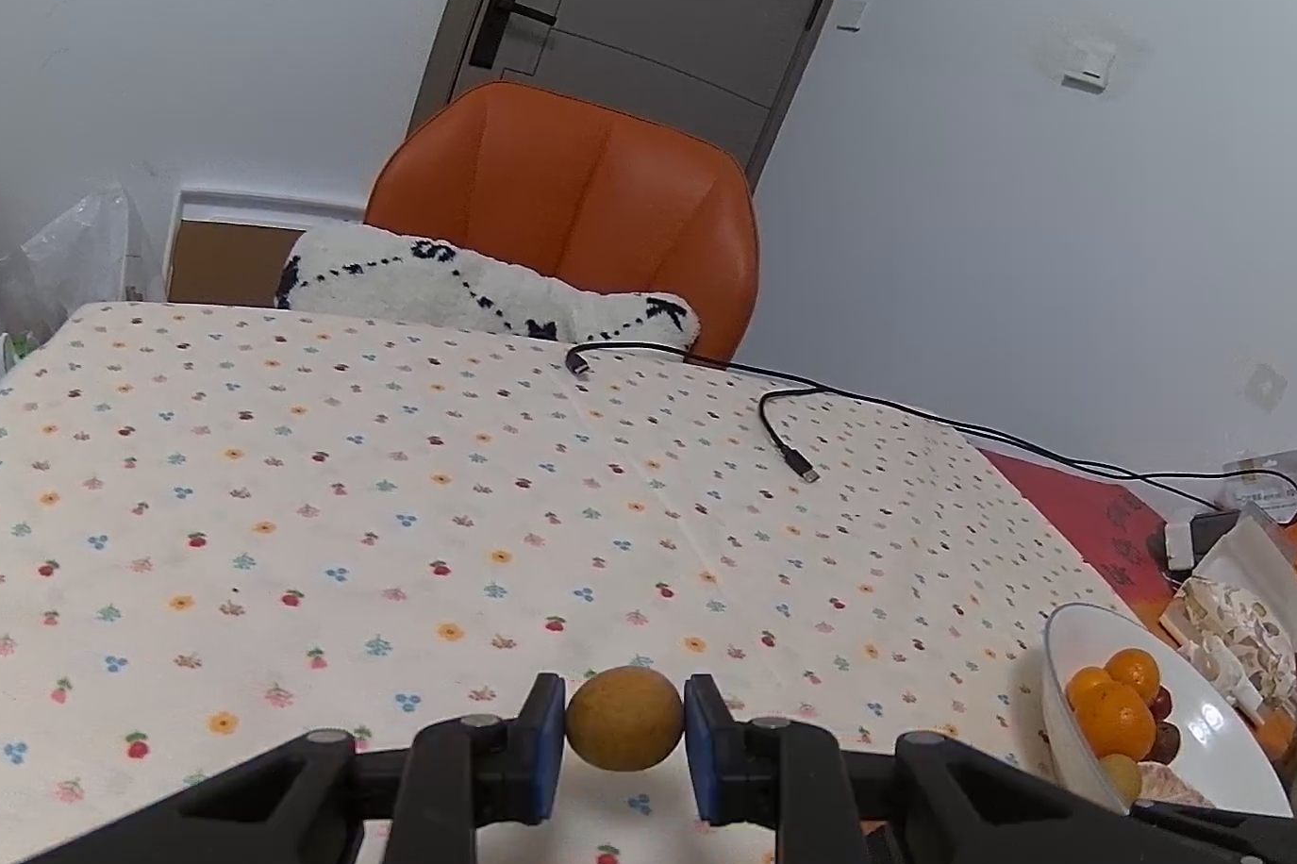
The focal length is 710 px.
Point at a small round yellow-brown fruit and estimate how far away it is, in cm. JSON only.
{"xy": [623, 719], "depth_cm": 14.5}
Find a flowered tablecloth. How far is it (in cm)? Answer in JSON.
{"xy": [353, 500], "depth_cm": 25.6}
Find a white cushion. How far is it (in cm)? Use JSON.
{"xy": [466, 292], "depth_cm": 71.1}
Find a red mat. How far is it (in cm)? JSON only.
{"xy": [1079, 500], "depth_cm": 64.7}
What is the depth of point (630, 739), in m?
0.145
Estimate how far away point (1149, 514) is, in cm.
75.4
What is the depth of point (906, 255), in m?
1.247
